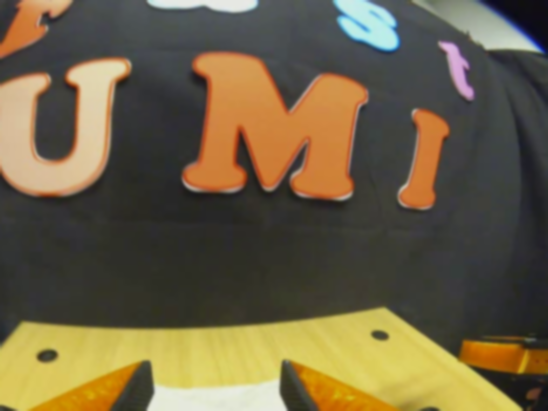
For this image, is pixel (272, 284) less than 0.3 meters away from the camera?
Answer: nope
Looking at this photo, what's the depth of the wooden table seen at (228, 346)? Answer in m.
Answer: 0.509
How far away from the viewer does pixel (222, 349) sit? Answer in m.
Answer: 0.500
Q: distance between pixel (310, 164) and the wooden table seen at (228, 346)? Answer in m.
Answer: 0.461
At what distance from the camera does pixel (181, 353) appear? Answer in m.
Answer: 0.460
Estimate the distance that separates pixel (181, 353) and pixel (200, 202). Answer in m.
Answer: 0.360
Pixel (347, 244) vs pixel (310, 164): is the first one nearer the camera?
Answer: nope
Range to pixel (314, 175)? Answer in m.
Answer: 0.499
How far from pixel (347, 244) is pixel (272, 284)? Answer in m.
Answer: 0.198
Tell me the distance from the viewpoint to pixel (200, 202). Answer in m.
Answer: 0.484
